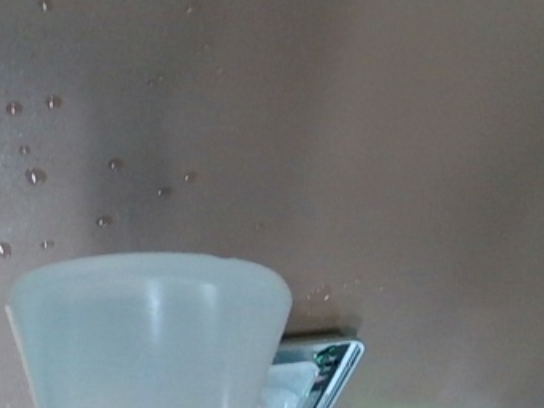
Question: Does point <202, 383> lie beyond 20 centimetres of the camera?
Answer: Nope

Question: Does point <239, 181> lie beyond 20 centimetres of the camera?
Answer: Yep

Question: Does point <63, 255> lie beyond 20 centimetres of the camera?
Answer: Yep

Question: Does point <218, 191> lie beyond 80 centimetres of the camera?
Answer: Nope

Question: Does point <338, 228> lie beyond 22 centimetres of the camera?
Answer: Yep

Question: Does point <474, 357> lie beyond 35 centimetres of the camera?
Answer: Yep

